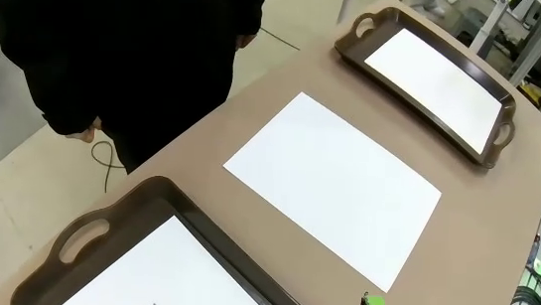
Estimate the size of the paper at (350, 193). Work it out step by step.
Actual size ≈ 29.9 cm
Opposite edges: (265, 127), (414, 243)
Apparent size = √((414 - 265)² + (243 - 127)²) = 189 px
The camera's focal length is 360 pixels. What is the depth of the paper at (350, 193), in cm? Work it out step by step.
Distance from the camera = focal length × actual size / apparent size = 360 × 29.9 / 189 = 57.0 cm
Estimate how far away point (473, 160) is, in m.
0.57
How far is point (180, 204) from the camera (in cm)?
48.8
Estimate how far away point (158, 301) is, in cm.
43.9
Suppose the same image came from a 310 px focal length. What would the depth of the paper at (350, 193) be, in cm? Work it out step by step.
Distance from the camera = focal length × actual size / apparent size = 310 × 29.9 / 189 = 49.0 cm
